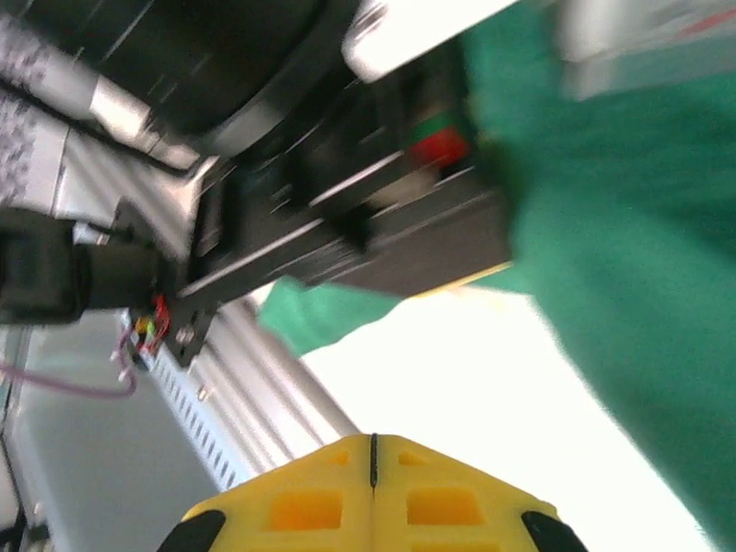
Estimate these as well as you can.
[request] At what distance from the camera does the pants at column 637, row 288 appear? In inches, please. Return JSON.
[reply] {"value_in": 7}
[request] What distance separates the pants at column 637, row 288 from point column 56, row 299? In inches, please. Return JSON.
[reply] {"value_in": 15}
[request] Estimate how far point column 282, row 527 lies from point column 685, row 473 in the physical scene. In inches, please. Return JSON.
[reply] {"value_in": 7}
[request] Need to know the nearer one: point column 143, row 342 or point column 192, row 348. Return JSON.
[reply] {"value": "point column 192, row 348"}
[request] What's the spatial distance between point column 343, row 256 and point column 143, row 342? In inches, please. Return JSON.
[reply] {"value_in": 17}
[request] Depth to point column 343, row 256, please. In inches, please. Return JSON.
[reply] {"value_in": 4}
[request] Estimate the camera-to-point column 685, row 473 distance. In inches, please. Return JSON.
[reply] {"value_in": 7}
